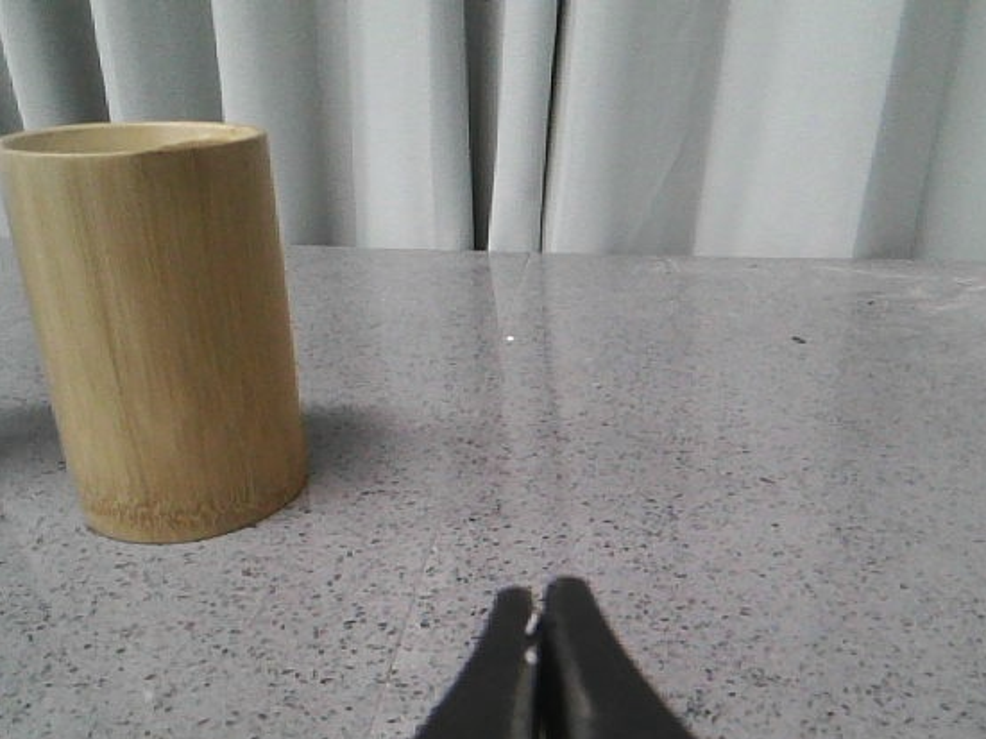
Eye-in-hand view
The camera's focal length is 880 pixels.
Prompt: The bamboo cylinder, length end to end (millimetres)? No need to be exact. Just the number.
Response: 147

